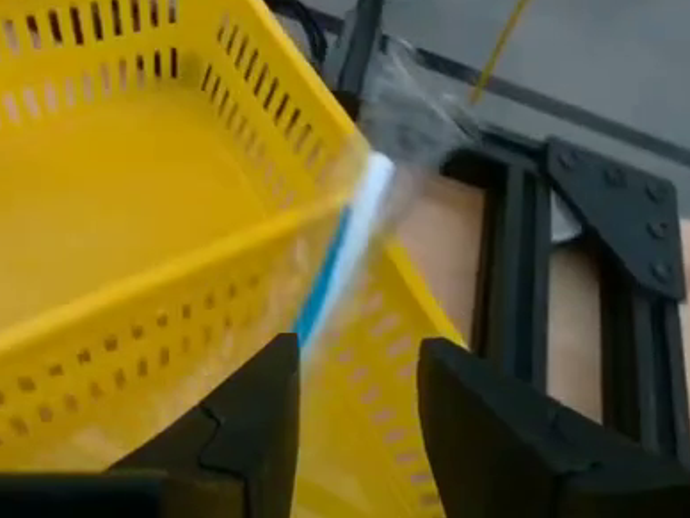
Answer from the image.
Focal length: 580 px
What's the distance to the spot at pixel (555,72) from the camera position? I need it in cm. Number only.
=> 172.4
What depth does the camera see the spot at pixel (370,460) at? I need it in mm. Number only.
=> 181
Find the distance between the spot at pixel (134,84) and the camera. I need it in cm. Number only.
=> 22.3
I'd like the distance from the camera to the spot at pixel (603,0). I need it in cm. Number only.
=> 198.5
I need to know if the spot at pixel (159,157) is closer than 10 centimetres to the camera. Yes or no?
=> no
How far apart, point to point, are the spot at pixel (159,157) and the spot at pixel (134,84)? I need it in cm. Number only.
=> 3.1
